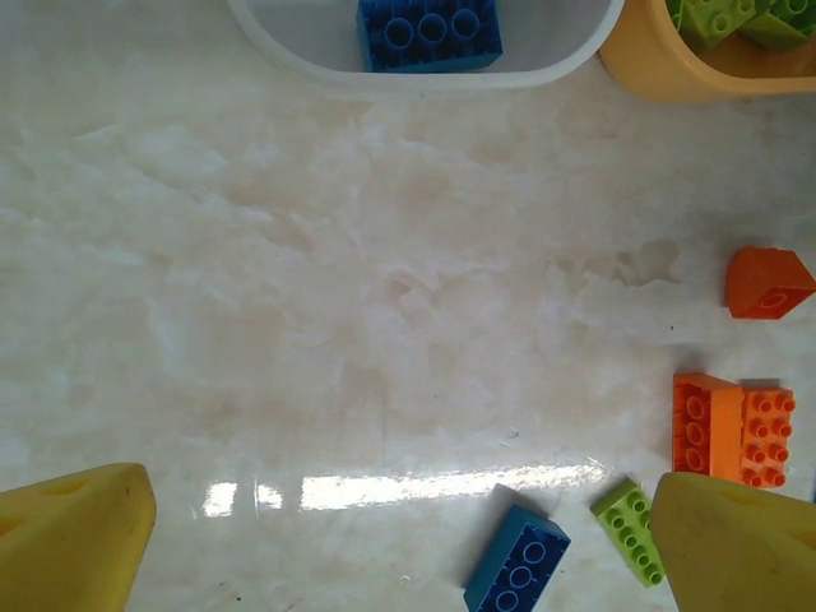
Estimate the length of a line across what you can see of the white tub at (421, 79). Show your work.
Real size ~ 13.7 cm
Edges: (256, 47), (598, 47)
Apparent size = 598 - 256 = 342 px
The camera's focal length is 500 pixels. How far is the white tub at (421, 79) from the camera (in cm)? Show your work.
Distance from the camera = focal length * real size / apparent size = 500 * 13.7 / 342 = 20.0 cm
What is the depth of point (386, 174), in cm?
26.2
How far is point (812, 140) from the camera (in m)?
0.30
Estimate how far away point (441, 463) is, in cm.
28.7
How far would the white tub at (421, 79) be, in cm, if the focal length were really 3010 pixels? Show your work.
Distance from the camera = focal length * real size / apparent size = 3010 * 13.7 / 342 = 120.6 cm
